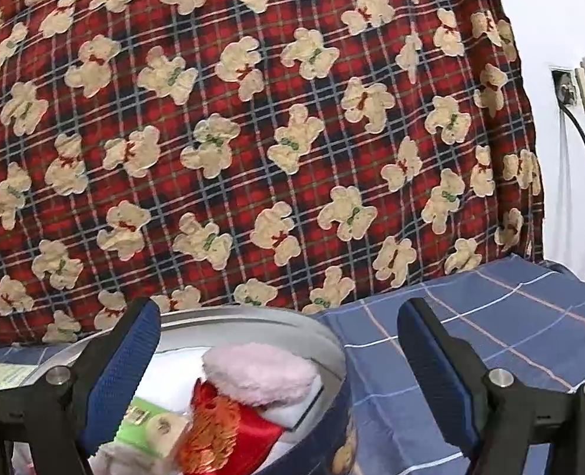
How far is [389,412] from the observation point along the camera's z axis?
258 mm

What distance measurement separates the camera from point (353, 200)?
46.3cm

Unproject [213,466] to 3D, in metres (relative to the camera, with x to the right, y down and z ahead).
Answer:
(-0.046, 0.142, 0.187)

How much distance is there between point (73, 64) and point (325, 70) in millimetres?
326

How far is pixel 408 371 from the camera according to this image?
1.017 ft

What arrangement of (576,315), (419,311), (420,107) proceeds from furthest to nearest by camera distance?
(420,107) > (576,315) > (419,311)

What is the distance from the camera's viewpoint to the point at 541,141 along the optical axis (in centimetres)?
51.0

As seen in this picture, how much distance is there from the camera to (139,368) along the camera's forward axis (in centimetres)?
9.2

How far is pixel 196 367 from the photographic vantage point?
35.1cm

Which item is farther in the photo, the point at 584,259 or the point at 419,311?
the point at 584,259

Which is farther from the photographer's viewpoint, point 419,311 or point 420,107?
point 420,107

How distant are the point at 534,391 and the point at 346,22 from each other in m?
0.478

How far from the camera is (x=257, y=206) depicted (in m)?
0.450

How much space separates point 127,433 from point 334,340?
162 mm

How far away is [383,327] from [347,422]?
0.217m

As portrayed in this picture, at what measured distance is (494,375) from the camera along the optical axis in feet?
0.241

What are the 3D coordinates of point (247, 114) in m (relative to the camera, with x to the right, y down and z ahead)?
(-0.054, -0.150, 0.423)

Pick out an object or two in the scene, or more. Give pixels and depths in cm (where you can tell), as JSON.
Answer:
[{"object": "checked blue cloth", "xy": [567, 376]}, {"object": "shiny red pouch", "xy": [231, 440], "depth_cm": 19.2}]
